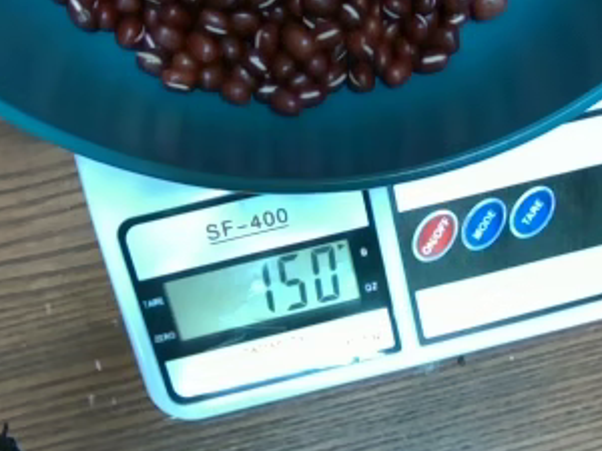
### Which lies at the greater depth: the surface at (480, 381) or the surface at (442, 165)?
The surface at (480, 381).

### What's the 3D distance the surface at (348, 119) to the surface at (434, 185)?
Around 47 millimetres.

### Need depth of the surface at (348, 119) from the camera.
Around 144 millimetres.

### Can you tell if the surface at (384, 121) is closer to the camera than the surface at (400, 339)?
Yes.

